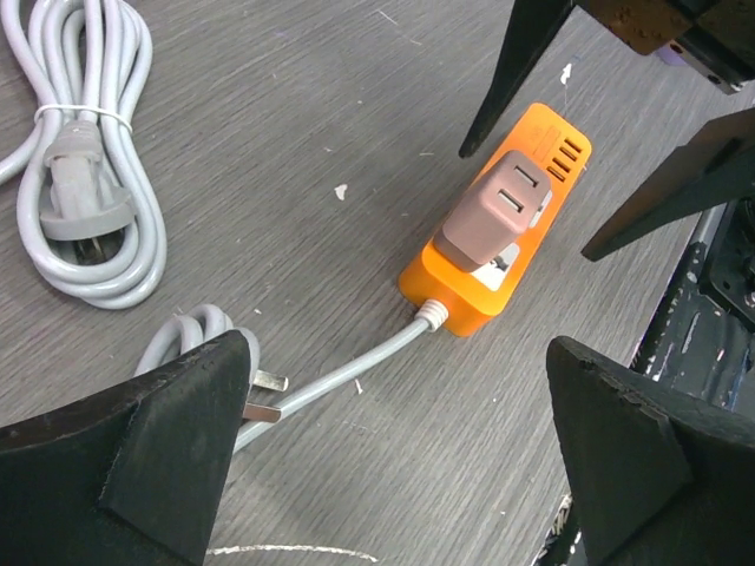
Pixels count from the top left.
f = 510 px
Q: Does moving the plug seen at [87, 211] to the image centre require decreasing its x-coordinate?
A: No
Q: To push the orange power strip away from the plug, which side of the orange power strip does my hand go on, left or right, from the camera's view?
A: Left
